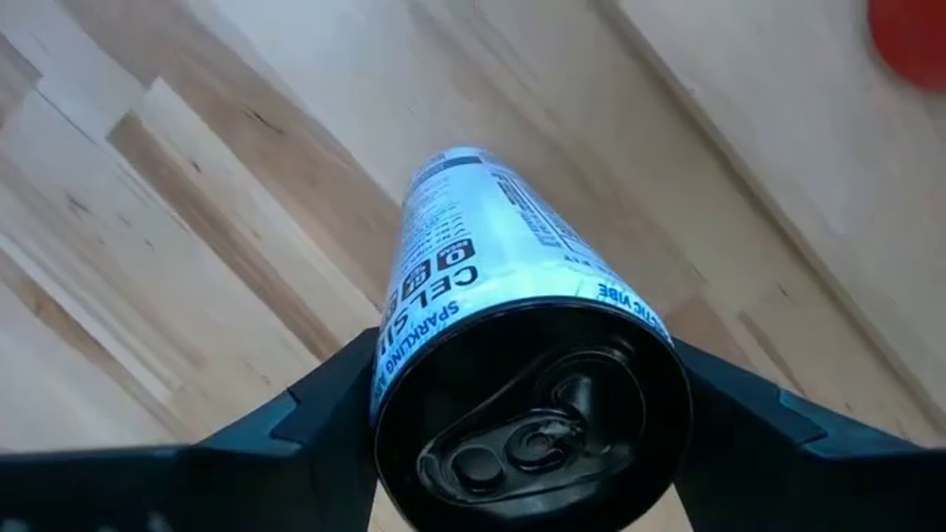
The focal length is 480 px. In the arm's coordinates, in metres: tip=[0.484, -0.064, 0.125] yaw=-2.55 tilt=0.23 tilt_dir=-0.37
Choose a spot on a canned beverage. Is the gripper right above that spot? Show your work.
Canned beverage: at (529, 390)
Going straight down, the gripper lands at: (528, 348)
Error right in the picture ≈ 0.001 m
Error up in the picture ≈ 0.004 m
Picture right, in the arm's axes = (cos(yaw), sin(yaw)) = (cos(-2.55), sin(-2.55)) = (-0.830, -0.558)
Picture up, in the arm's axes = (-sin(yaw), cos(yaw)) = (0.558, -0.830)
Move = error right × picture right + error up × picture up = 0.001 × (-0.830, -0.558) + 0.004 × (0.558, -0.830) = (0.001, -0.004) m
New position = tip + move = (0.484, -0.064) + (0.001, -0.004) = (0.485, -0.068) m
Length of the move = √(0.001² + (-0.004)²) = 0.004 m
Lined up (within 0.02 m)? 0.004 < 0.02, so yes
